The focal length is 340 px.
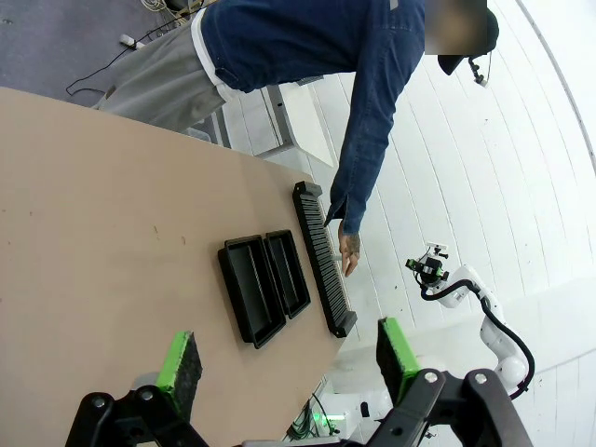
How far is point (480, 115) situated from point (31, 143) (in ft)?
6.994

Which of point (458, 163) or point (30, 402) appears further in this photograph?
point (458, 163)

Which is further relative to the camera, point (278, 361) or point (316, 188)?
point (316, 188)

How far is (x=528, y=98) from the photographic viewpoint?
5.374ft

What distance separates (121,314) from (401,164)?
1.897 m

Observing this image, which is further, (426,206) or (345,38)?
(426,206)

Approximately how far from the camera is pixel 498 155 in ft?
5.685

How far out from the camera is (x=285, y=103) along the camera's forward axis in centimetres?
123.7

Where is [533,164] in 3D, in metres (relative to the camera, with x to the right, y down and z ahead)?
(1.424, -0.379, 1.650)

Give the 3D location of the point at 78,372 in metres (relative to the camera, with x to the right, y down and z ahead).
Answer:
(-0.216, 0.144, 0.265)

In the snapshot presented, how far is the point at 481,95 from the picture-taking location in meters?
1.753

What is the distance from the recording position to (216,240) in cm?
56.9

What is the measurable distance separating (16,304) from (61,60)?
5.091 feet

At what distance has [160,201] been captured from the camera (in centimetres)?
46.3

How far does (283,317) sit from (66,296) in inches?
17.52

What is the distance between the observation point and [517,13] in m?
1.619

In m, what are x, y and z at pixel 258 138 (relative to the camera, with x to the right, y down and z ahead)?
(-0.275, -0.655, 2.410)

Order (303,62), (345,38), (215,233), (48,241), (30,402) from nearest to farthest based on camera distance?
(30,402), (48,241), (215,233), (345,38), (303,62)

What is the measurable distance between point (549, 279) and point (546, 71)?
1331 millimetres

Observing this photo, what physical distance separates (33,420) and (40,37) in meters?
1.666

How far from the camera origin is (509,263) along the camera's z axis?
1.727 metres

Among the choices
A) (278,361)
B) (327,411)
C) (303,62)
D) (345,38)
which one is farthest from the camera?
(327,411)

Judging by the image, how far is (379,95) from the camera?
0.695 m
